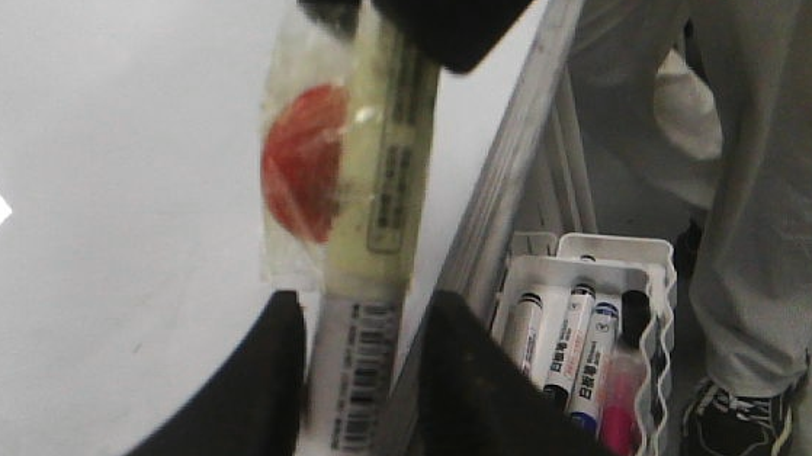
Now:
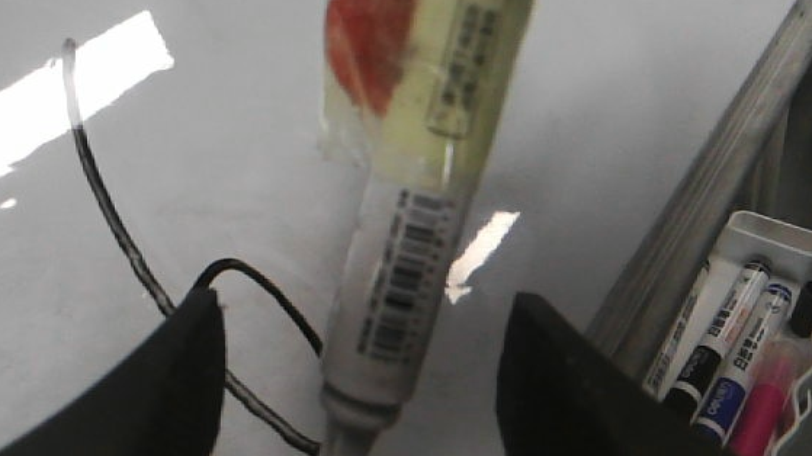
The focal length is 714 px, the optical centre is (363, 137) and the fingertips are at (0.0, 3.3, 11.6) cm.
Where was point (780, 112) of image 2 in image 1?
[537, 146]
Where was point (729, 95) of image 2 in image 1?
[487, 143]
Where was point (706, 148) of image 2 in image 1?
[473, 201]
